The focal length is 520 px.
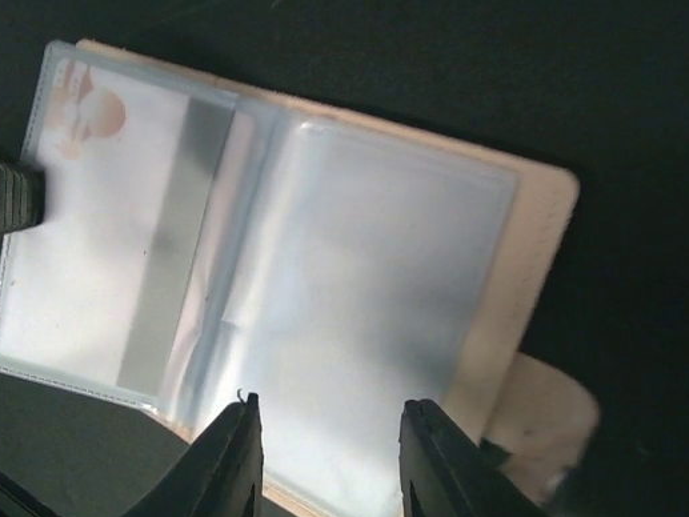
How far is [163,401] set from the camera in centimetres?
15.4

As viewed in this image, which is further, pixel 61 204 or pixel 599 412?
pixel 61 204

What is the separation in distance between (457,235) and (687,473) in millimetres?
67

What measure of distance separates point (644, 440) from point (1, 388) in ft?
0.680

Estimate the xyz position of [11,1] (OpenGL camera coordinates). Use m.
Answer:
(-0.126, 0.097, -0.186)

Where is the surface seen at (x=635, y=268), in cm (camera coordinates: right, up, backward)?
(6.1, -0.2, -11.2)

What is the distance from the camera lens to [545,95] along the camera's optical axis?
0.389 feet

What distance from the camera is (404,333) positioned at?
128 millimetres

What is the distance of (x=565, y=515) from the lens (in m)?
0.118

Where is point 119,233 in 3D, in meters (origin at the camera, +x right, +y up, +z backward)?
(-0.064, 0.007, -0.143)

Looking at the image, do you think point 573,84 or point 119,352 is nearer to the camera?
point 573,84

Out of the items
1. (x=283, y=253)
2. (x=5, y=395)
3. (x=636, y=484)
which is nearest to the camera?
(x=636, y=484)

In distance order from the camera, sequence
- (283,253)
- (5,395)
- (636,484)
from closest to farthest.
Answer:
(636,484), (283,253), (5,395)

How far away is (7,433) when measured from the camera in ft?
0.620

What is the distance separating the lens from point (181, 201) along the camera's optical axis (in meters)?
0.143

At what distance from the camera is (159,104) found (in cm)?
14.0

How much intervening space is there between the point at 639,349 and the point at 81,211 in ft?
0.465

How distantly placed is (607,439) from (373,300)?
0.192 ft

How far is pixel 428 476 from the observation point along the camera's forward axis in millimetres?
74

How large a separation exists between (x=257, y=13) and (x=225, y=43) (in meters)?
0.013

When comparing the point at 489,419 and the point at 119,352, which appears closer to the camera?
the point at 489,419

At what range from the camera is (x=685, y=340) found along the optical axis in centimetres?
10.9

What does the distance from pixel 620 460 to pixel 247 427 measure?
82 millimetres
